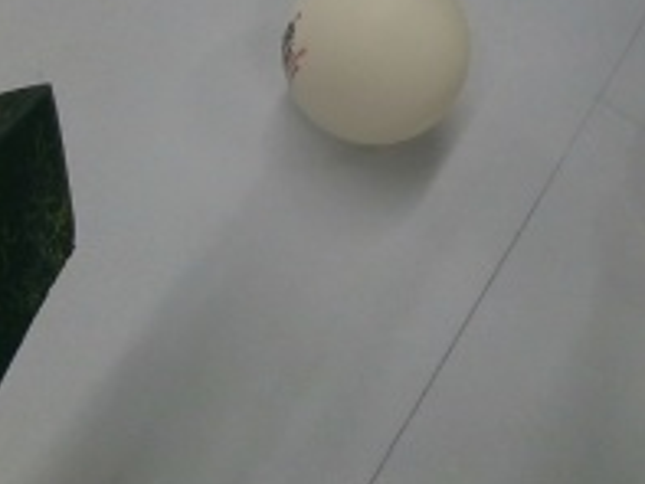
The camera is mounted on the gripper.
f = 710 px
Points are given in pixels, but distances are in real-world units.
Question: Calculate the distance from the spot at (548, 99) to the spot at (237, 295).
Answer: 3.7 inches

Question: Need to know the nearer one: the spot at (306, 325) or the spot at (548, 99).
Answer: the spot at (306, 325)

Question: Distance from the spot at (257, 174) to the spot at (47, 439)?
Answer: 2.7 inches

Question: how much further is the spot at (257, 174) than the spot at (112, 472) from the cam
Answer: 1.0 inches

Question: I need to know: is the spot at (47, 439) over 3 inches from the camera?
Answer: yes

Question: how far away is the spot at (276, 446) from the camera in this shot
Answer: 5.4 inches

Question: Please tell me the depth of the spot at (237, 295) as seen from the camera.
Answer: 5.8 inches

